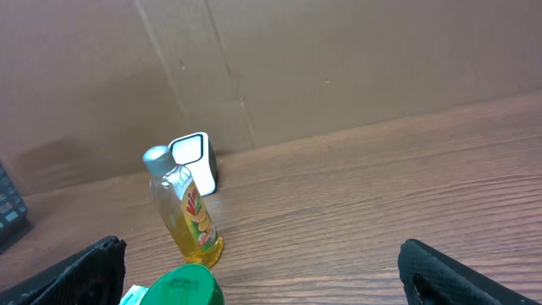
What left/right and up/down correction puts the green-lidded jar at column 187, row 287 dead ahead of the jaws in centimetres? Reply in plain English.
You point straight at the green-lidded jar at column 187, row 287 after moving 6.8 centimetres to the left and 12.6 centimetres down.
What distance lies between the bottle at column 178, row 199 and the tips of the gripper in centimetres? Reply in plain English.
The distance from the fingertips to the bottle at column 178, row 199 is 24.4 centimetres.
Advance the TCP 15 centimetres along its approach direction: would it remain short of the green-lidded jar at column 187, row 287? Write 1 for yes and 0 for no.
0
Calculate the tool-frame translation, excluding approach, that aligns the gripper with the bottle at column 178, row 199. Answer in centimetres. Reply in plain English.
The alignment correction needed for the bottle at column 178, row 199 in the gripper's frame is 10.5 centimetres to the left and 11.0 centimetres down.
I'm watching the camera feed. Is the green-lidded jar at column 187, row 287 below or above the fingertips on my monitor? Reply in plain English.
The green-lidded jar at column 187, row 287 appears below the fingertips in the image.
